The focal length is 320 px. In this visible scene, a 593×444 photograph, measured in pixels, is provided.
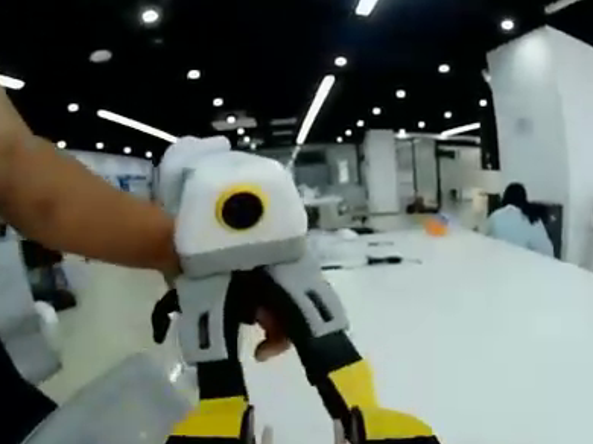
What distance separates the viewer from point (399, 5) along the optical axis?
245.5 cm

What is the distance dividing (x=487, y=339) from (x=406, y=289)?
355 mm

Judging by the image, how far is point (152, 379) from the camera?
0.335 meters

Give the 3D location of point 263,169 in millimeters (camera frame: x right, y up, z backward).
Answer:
(-18, 29, -176)

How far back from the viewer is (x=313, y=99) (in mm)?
5125

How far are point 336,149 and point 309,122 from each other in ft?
2.350

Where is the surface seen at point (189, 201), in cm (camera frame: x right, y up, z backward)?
(-5.9, 1.2, -17.3)

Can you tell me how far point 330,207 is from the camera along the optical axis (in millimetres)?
5810

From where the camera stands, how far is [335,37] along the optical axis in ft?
10.503

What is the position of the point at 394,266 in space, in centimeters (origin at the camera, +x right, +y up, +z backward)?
(35.7, -15.8, -112.9)

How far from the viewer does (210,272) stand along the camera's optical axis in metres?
0.186

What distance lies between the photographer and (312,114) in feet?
17.852

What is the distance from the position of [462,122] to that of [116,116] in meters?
5.854

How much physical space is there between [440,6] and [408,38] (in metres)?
0.736

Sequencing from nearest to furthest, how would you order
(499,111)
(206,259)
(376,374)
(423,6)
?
(206,259) < (376,374) < (423,6) < (499,111)

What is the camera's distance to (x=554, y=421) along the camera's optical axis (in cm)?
27.3

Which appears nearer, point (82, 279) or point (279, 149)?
point (82, 279)

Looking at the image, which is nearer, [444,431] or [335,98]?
[444,431]

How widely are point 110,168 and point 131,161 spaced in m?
0.528

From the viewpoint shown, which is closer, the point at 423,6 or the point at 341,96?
the point at 423,6

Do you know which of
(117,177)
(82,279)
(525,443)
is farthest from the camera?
(117,177)

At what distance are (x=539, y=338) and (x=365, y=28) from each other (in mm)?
3409

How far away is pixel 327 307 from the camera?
0.561ft
